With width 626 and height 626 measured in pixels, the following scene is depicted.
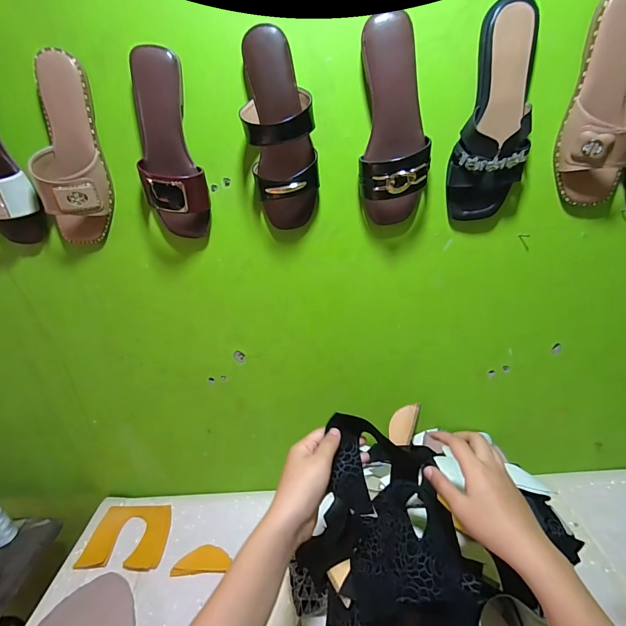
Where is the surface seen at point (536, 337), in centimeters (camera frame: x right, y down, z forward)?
(38.8, 4.2, 61.4)

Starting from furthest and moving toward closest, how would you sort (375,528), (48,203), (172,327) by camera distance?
(172,327) > (48,203) > (375,528)

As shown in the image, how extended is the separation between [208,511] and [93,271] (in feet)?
1.726

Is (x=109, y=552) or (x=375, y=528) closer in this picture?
(x=375, y=528)

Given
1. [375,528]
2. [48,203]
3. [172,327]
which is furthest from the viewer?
[172,327]

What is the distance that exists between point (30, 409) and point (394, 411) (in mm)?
727

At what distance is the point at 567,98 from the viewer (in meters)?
0.457

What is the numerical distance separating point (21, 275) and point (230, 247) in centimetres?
34.8

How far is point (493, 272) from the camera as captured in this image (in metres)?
0.568

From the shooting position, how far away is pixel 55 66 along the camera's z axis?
435 mm

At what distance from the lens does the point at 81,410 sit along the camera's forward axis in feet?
2.287

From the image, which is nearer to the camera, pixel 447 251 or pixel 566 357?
pixel 447 251

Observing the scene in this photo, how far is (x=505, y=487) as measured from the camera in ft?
1.098

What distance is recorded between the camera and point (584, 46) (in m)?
0.434

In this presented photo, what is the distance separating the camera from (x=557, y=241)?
54.2 cm

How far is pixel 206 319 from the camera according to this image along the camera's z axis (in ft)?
1.999

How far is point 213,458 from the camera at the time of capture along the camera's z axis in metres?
0.741

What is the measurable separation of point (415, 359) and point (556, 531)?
0.993 feet

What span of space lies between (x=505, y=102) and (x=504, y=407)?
1.684ft

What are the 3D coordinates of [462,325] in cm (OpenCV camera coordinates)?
(25.7, 2.1, 60.7)

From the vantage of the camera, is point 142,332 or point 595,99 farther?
point 142,332

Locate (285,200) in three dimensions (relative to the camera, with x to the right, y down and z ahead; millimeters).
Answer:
(-39, -160, 504)

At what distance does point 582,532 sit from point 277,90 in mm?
868
